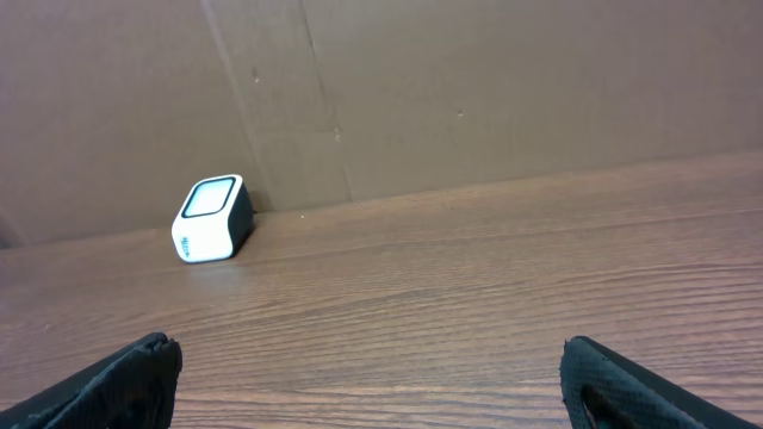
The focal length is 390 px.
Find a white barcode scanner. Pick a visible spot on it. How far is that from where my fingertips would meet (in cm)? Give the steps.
Where the fingertips would meet: pixel (377, 354), depth: about 9.5 cm
White barcode scanner: pixel (212, 225), depth: about 54.3 cm
Ahead = object depth - fingertip depth = 54.3 - 9.5 = 44.8 cm
Right of the fingertips: about -23.2 cm
Down from the fingertips: about -1.7 cm
Total distance = sqrt(ahead^2 + right^2 + down^2) = sqrt(44.8^2 + (-23.2)^2 + (-1.7)^2) = 50.5 cm
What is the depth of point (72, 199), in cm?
75.7
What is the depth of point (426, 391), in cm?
29.6
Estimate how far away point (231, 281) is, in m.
0.50
